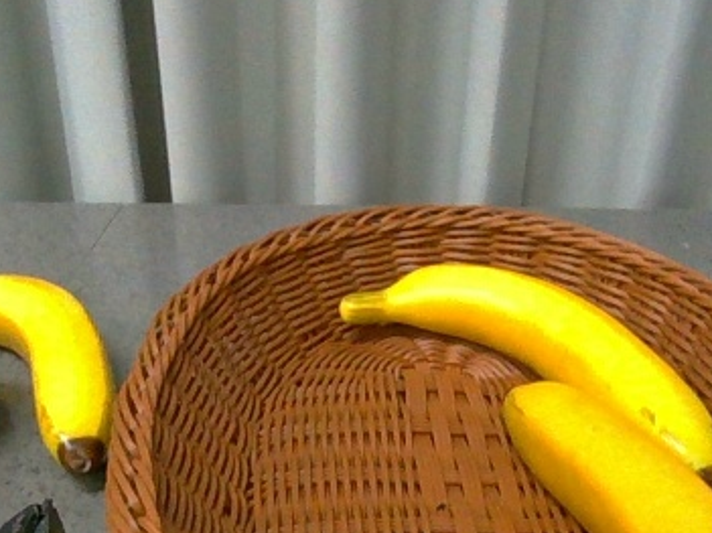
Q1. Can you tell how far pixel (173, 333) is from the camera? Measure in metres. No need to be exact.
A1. about 0.32 m

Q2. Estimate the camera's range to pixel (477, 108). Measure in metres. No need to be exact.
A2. about 0.64 m

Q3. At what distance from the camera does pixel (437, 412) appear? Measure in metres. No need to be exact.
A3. about 0.37 m

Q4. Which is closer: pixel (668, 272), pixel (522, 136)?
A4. pixel (668, 272)

